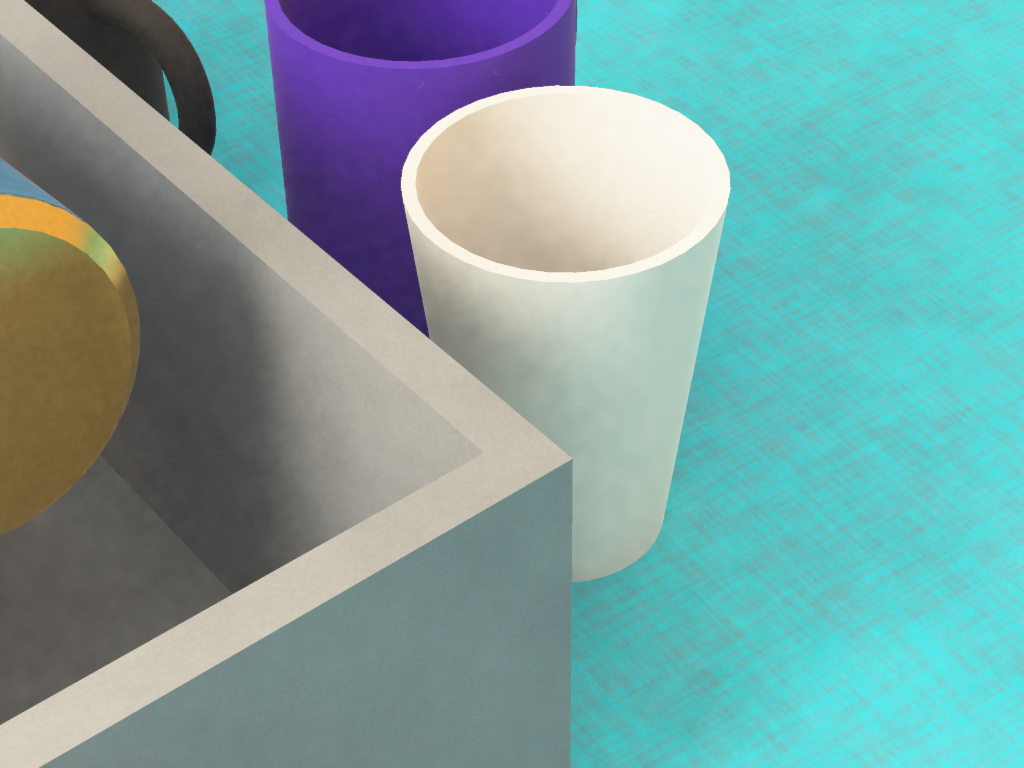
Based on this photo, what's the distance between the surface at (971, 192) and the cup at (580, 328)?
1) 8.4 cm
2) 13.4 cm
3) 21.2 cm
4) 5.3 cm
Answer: 3) 21.2 cm
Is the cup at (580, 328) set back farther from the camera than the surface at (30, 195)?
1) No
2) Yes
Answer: 2) Yes
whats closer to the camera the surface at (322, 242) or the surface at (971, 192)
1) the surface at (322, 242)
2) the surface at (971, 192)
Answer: 1) the surface at (322, 242)
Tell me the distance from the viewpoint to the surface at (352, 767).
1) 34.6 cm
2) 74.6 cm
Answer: 1) 34.6 cm
